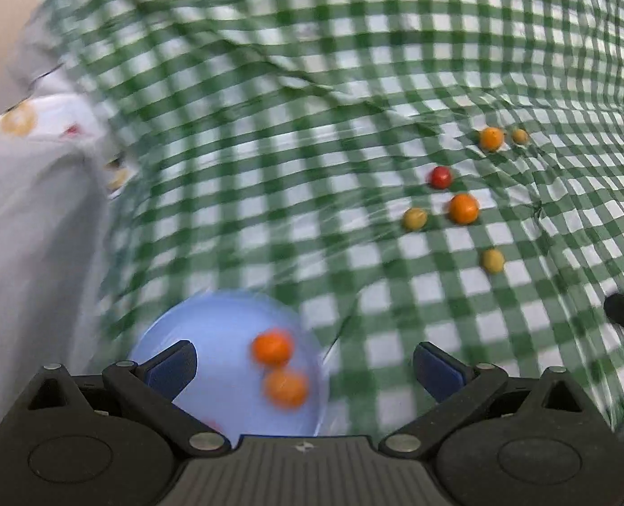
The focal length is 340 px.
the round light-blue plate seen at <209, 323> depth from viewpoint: 322 millimeters
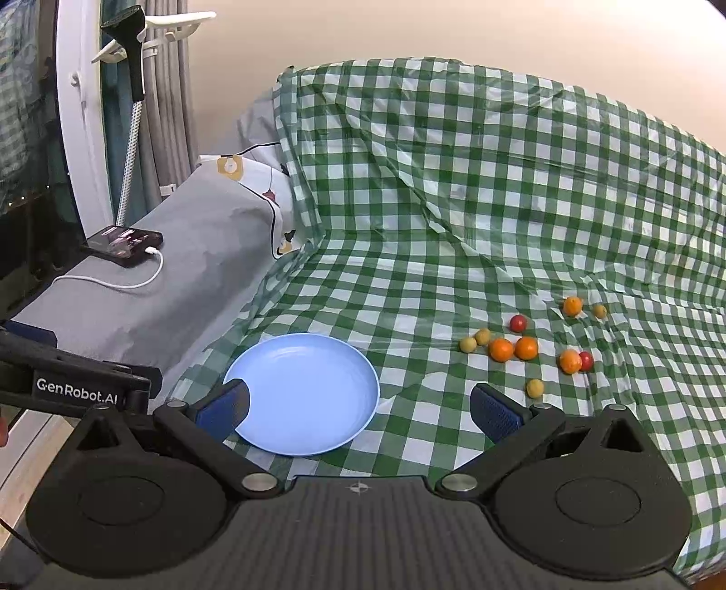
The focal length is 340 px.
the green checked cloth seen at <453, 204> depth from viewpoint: 682 millimeters
